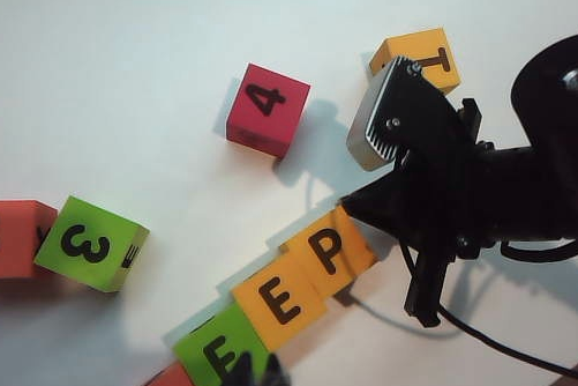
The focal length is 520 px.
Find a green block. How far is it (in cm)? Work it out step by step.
Pixel: (92, 244)
Opposite edges: (77, 280), (106, 210)
Apparent size = √((106 - 77)² + (280 - 210)²) = 76 px
Real size ≈ 4.8 cm
Depth = focal length · real size / apparent size = 520 · 4.8 / 76 = 32.8 cm
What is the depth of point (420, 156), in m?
0.30
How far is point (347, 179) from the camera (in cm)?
44.3
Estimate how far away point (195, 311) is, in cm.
40.2
